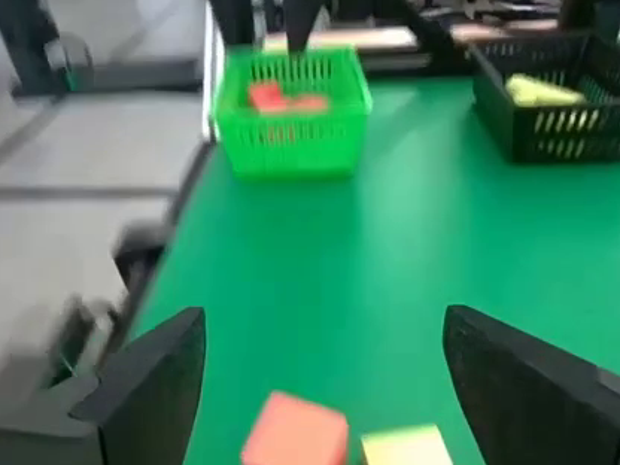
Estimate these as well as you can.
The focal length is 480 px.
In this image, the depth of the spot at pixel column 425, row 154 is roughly 38.2 centimetres.
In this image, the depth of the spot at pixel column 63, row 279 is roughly 147.1 centimetres.
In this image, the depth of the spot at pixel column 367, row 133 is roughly 41.5 centimetres.
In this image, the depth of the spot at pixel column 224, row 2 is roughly 45.7 centimetres.
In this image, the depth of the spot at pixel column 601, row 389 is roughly 6.9 centimetres.
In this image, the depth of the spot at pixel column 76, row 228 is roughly 168.0 centimetres.
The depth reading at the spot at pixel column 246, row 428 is 20.6 centimetres.
